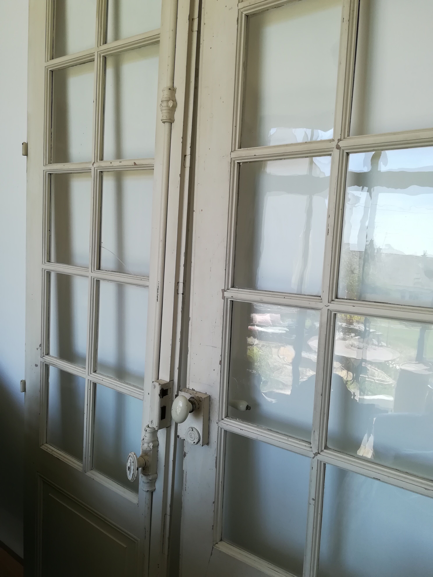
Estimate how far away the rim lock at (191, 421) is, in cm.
99.0
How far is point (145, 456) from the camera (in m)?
1.067
